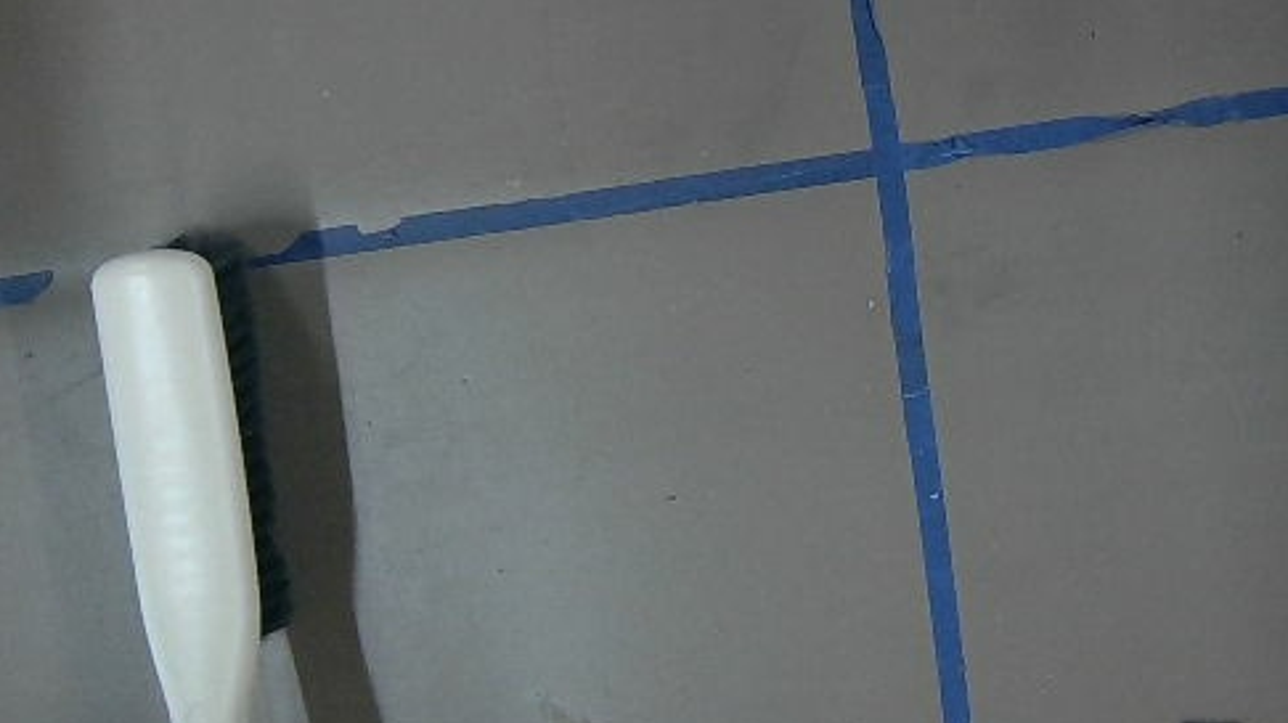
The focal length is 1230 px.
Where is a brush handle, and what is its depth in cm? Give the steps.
Position in the image: (157, 308)
Opposite edges: (138, 583), (254, 566)
Span in pixels = √((254 - 138)² + (583 - 566)²) = 117 px
Real span ≈ 3.7 cm
Distance from the camera = focal length × real span / span in pixels = 1230 × 3.7 / 117 = 38.9 cm
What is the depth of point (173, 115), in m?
0.437
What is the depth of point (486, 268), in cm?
44.2
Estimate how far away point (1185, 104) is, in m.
0.437
